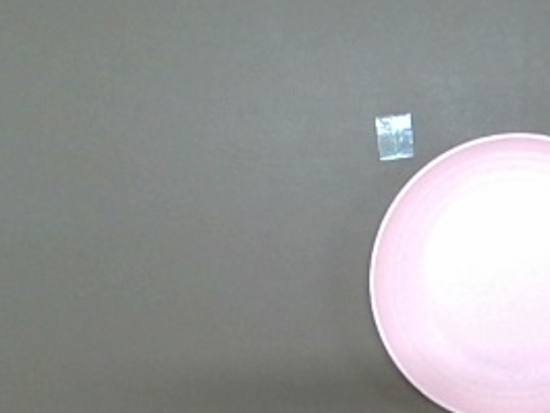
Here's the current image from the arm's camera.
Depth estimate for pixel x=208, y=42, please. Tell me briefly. Around 23.0 inches.
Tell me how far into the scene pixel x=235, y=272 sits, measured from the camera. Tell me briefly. About 22.8 inches from the camera.
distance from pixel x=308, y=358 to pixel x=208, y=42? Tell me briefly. That's roughly 9.0 inches.
